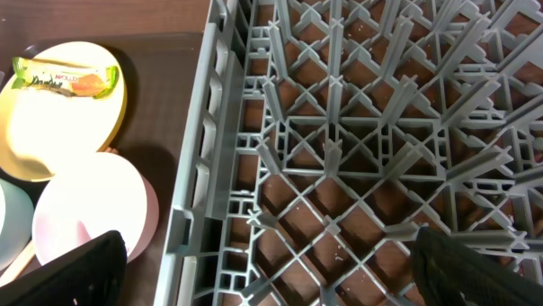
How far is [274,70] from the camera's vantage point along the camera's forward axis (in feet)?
1.09

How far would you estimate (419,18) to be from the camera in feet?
1.03

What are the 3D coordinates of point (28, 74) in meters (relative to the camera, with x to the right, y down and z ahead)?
(-0.316, -0.102, 0.365)

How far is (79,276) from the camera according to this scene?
0.237 ft

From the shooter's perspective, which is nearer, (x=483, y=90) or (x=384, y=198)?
(x=483, y=90)

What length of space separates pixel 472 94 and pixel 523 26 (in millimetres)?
157

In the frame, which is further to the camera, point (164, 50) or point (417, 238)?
point (164, 50)

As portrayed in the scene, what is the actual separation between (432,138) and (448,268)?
0.22 meters

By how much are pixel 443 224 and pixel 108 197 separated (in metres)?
0.33

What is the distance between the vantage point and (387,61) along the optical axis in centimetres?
28.1

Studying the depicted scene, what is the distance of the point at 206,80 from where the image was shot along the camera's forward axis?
9.33 inches

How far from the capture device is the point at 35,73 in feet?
1.20

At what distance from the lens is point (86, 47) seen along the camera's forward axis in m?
0.36

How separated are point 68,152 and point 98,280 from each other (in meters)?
0.33

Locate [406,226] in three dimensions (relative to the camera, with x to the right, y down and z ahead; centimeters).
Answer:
(9.1, 4.9, 19.8)

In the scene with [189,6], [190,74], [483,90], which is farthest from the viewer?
[189,6]

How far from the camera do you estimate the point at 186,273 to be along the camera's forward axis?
0.22 meters

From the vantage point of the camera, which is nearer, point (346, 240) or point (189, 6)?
point (346, 240)

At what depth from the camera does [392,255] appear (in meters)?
0.26

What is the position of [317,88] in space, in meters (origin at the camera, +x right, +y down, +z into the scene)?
(0.049, -0.068, 0.310)

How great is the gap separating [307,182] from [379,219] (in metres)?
0.07

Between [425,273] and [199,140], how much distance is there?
0.579 ft

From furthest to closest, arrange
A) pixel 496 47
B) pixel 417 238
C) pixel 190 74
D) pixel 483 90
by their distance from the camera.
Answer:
pixel 190 74 → pixel 496 47 → pixel 483 90 → pixel 417 238
